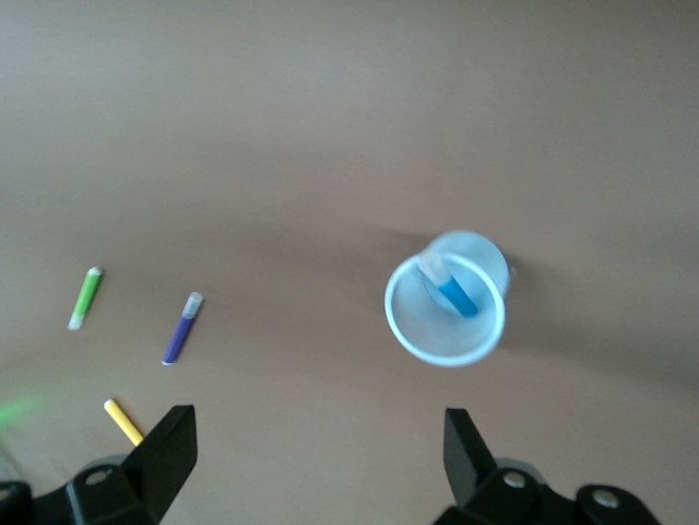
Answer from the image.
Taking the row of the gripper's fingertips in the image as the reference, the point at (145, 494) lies below it.
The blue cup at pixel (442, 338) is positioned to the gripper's right.
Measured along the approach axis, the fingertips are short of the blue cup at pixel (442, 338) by 7.7 in.
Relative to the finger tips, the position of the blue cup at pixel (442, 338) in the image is higher.
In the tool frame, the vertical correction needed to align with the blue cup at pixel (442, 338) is 1.1 in down.
